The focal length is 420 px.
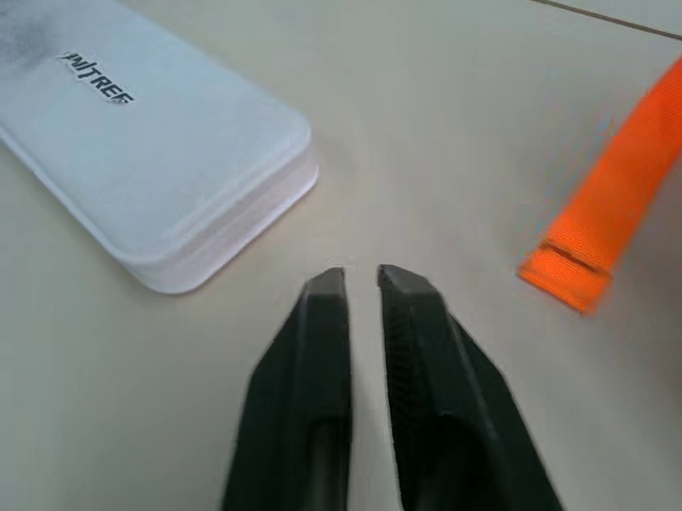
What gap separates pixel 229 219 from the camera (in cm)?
13.7

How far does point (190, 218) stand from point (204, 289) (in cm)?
3.0

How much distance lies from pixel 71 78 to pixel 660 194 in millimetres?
243

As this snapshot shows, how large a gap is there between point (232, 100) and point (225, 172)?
0.117ft

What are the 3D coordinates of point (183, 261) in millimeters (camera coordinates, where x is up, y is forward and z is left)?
(-2, 132, 47)

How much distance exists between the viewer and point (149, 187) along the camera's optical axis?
0.137 metres

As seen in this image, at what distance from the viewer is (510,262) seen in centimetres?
14.9

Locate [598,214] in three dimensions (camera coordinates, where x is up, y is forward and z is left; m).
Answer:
(0.015, 0.150, -0.095)

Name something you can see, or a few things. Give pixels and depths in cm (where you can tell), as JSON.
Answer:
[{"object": "orange strap", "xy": [618, 203], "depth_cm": 15.1}, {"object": "white box", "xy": [140, 139]}]

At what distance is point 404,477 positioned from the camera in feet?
0.228

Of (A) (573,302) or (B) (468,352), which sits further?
(A) (573,302)

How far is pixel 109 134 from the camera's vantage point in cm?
15.2

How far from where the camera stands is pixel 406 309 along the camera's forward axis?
0.235 ft

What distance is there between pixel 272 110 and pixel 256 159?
0.024 metres

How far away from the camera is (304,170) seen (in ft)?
0.506

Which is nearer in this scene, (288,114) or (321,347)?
(321,347)

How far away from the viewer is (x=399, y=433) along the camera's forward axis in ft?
0.232
